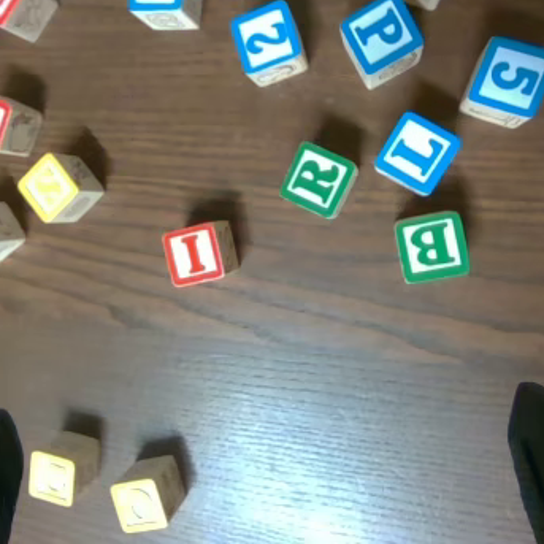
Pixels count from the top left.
If I poke the yellow cube at pixel (149, 490) on its left side, will it slide toward the centre of the photo?
yes

If something struck the yellow-topped cube at pixel (57, 186) on its left as seen in the photo, would the yellow-topped cube at pixel (57, 186) move toward the edge or the middle of the frame?
the middle

Suppose something hits the yellow-topped cube at pixel (57, 186) on the side opposite the yellow cube at pixel (149, 490). Does the yellow-topped cube at pixel (57, 186) move left or right in the image?
right

